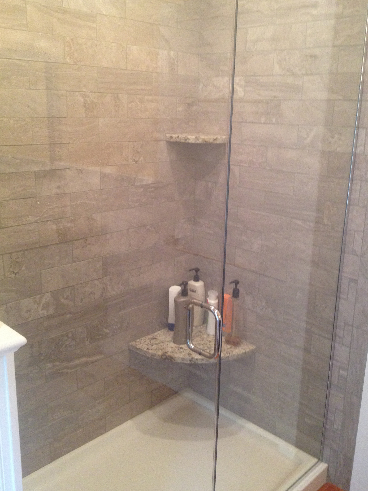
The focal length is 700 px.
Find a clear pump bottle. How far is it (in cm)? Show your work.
Position in the image: (234, 317)
Endpoints: (233, 345), (236, 279)
Size in pixels = sqrt((236 - 233)^2 + (345 - 279)^2) = 66 px
True size: about 22.9 cm
Depth = focal length * true size / size in pixels = 700 * 22.9 / 66 = 242.9 cm
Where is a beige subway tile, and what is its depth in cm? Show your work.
Position in the image: (61, 21)
Endpoints: (27, 15), (95, 28)
Size in pixels = sqrt((95 - 27)^2 + (28 - 15)^2) = 69 px
True size: about 20.5 cm
Depth = focal length * true size / size in pixels = 700 * 20.5 / 69 = 208.0 cm
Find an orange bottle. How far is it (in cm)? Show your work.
Position in the image: (227, 313)
Endpoints: (227, 293), (227, 332)
Size in pixels = 332 - 293 = 39 px
True size: about 13.2 cm
Depth = focal length * true size / size in pixels = 700 * 13.2 / 39 = 236.9 cm
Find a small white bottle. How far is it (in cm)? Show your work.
Position in the image: (197, 295)
Endpoints: (195, 267), (199, 325)
Size in pixels = sqrt((199 - 195)^2 + (325 - 267)^2) = 58 px
True size: about 19.9 cm
Depth = focal length * true size / size in pixels = 700 * 19.9 / 58 = 240.2 cm
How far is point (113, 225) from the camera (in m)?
2.301
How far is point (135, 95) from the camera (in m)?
2.263
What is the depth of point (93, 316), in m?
2.312
